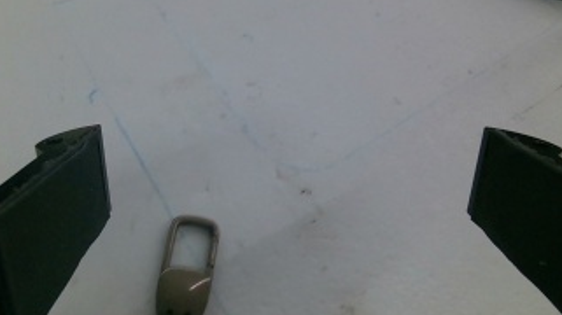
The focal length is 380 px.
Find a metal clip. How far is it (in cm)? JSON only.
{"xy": [184, 282], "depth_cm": 14.7}
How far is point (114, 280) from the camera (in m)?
0.151
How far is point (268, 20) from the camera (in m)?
0.240
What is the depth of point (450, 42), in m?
0.260
